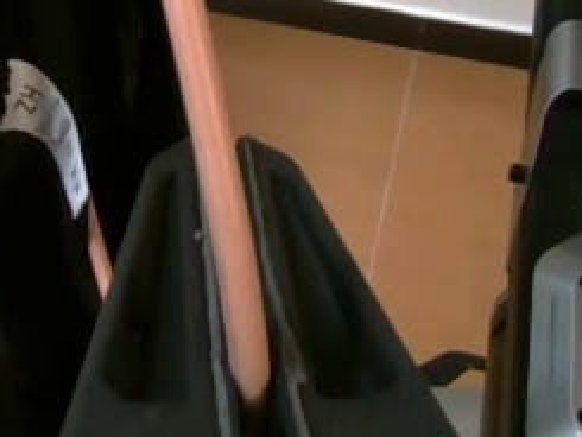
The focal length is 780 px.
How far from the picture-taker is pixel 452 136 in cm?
154.3

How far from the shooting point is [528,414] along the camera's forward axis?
34.6cm

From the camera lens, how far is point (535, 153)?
0.422m

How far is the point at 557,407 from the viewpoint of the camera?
1.112 ft

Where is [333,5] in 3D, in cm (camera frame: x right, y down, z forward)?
(7.9, -43.6, 159.6)

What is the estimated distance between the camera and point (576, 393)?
338mm

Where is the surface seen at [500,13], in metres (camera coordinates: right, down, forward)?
(0.384, -0.391, 1.527)

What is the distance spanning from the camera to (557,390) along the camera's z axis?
343 millimetres

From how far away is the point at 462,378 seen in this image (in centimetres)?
106.0

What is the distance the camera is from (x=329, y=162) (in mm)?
1501

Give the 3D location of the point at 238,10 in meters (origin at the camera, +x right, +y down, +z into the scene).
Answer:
(-0.120, -0.454, 1.666)

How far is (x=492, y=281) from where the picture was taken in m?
1.376

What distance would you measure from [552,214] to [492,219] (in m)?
1.053
